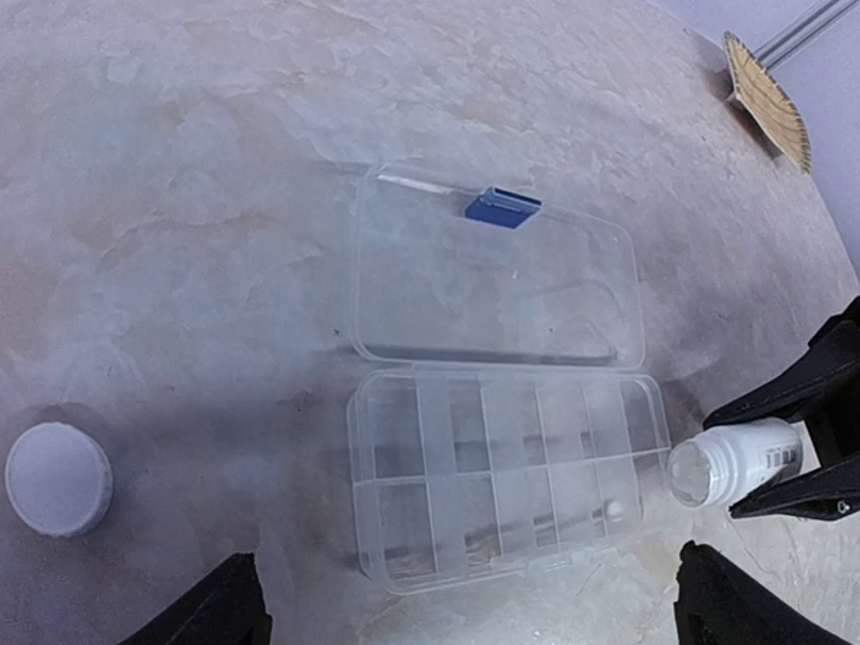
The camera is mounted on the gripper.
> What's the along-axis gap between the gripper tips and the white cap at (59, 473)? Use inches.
0.4 in
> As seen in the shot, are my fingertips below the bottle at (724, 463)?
yes
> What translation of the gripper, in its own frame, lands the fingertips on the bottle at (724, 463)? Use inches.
right by 3.7 in, down by 1.2 in and forward by 2.6 in
